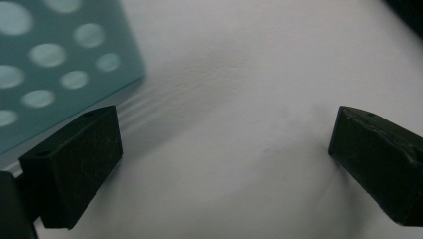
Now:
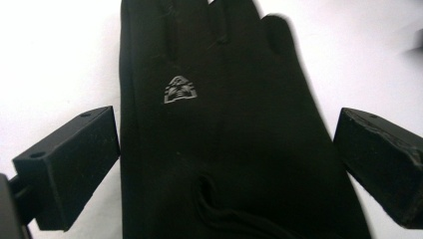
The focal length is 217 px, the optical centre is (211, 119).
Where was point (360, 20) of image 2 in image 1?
out of view
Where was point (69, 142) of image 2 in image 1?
on the gripper
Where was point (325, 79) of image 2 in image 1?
out of view
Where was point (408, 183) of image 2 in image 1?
on the gripper
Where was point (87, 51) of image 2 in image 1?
out of view
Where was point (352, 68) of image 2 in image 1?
out of view
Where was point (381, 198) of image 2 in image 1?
on the gripper
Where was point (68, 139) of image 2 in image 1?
on the gripper
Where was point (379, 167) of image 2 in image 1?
on the gripper
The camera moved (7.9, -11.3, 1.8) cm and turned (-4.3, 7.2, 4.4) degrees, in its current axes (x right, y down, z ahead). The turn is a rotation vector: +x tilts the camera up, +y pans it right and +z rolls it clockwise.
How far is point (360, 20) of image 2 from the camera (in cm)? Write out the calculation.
Match in image 1: out of view, so can't triangulate
Estimated depth ≈ 17.3 cm
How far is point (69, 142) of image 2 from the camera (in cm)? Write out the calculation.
Match in image 1: it moves with the camera, so can't triangulate
Estimated depth ≈ 5.2 cm
